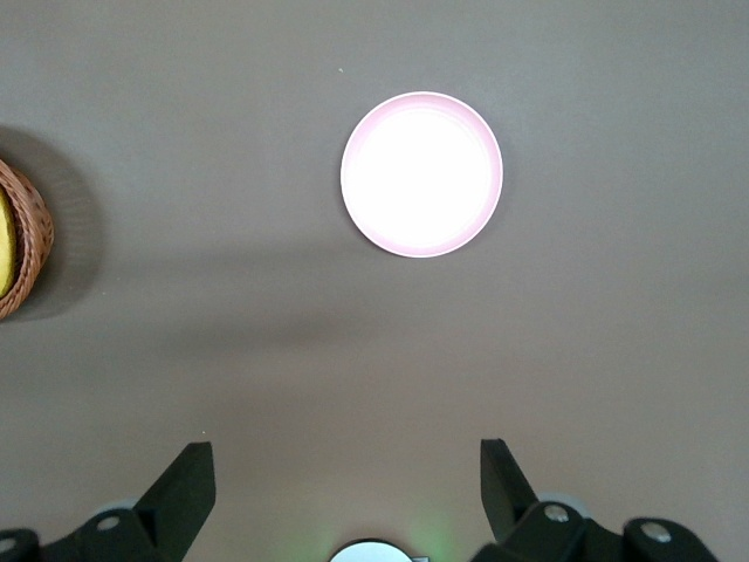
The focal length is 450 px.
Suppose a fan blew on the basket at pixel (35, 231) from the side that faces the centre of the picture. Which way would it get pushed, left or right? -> left
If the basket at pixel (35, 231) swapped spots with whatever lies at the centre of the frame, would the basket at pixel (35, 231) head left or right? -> right
